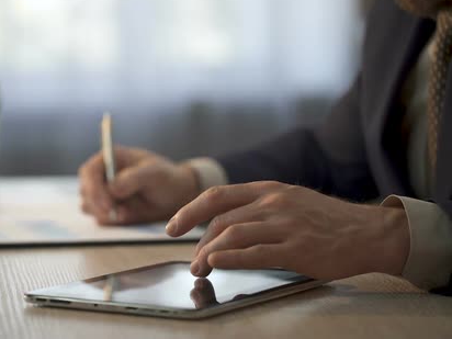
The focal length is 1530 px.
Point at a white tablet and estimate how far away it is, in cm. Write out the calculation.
Pixel: (173, 290)
Endpoints: (24, 296), (323, 283)
Span in the image = sqrt((323 - 24)^2 + (296 - 283)^2) = 299 px
Physical span ≈ 25.8 cm
Depth = focal length * physical span / span in the image = 1530 * 25.8 / 299 = 132.0 cm
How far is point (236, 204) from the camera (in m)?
1.394
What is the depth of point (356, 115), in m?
2.017
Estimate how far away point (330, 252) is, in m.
1.362
